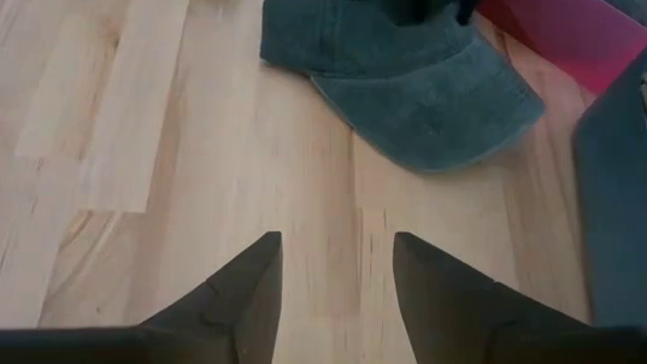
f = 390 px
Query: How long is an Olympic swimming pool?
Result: 50 metres
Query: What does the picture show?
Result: It shows two dark gripper fingers above a pale wooden surface, with a grey-green cap, something bright pink at the top right and a bluish-grey object at the right edge.
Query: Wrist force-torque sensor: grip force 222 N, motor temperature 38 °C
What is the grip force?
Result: The grip force is 222 N.
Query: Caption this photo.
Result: A robot's gripper reaches over a wooden surface toward a grey-green cap.
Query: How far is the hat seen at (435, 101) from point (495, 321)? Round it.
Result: 23 cm
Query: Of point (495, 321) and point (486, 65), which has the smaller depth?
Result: point (495, 321)
